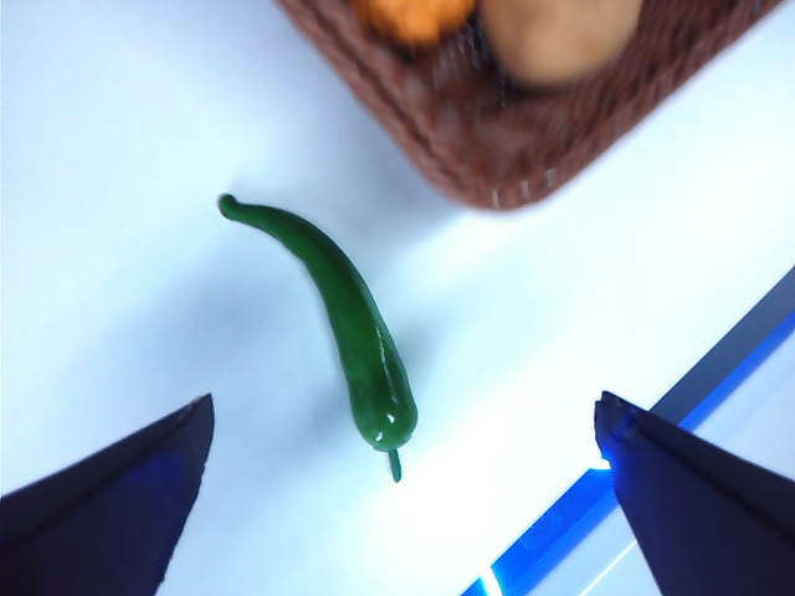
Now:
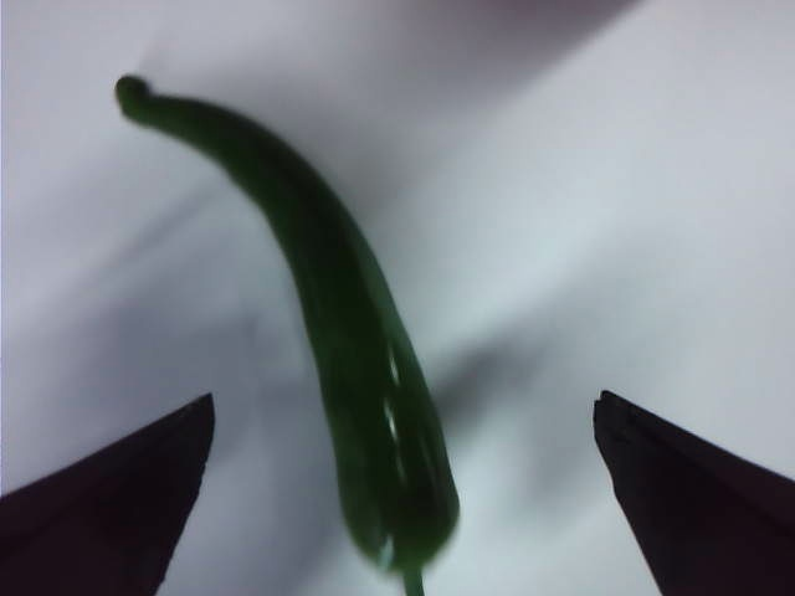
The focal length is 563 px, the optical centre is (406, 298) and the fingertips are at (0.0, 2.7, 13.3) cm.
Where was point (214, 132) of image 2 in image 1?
[275, 222]
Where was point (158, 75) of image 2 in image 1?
[238, 193]
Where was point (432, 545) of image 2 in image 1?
[403, 436]
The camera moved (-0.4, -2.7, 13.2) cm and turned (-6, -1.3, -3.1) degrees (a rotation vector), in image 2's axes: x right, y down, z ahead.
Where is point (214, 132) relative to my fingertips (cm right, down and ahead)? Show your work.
Match in image 1: (275, 222)
Lens distortion: small
Without the rotation = (275, 222) rotated by (6, 1.3, 3.1) degrees = (292, 155)
Parallax in x = 292 - 214 = 78 px
Pixels from centre = 292 - 406 = -114 px
Depth = (focal length · move right - pixels from centre · move ahead) / parallax = (563 · (-0.4) - (-114) · 13.2) / 78 = (-225.2 - (-1504.8)) / 78 = 1279.6 / 78 = 16.4 cm
Right of the camera = (x - centre x) · depth / focal length = (214 - 406) · 16.4 / 563 = -5.6 cm
Down from the camera = (y - centre y) · depth / focal length = (132 - 298) · 16.4 / 563 = -4.8 cm
Offset = (right, down, depth) - fingertips = (-5.6, -4.8, 16.4) - (0.0, 2.7, 13.3) = (-5.6, -7.5, 3.1) cm
Between the fingers? no
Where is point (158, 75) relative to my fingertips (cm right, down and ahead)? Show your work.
Match in image 1: (238, 193)
Lens distortion: small
Without the rotation = (238, 193) rotated by (6, 1.3, 3.1) degrees = (255, 123)
Parallax in x = 255 - 158 = 97 px
Pixels from centre = 255 - 406 = -151 px
Depth = (focal length · move right - pixels from centre · move ahead) / parallax = (563 · (-0.4) - (-151) · 13.2) / 97 = (-225.2 - (-1993.2)) / 97 = 1768 / 97 = 18.2 cm
Right of the camera = (x - centre x) · depth / focal length = (158 - 406) · 18.2 / 563 = -8.0 cm
Down from the camera = (y - centre y) · depth / focal length = (75 - 298) · 18.2 / 563 = -7.2 cm
Offset = (right, down, depth) - fingertips = (-8.0, -7.2, 18.2) - (0.0, 2.7, 13.3) = (-8.0, -9.9, 4.9) cm
Between the fingers? no
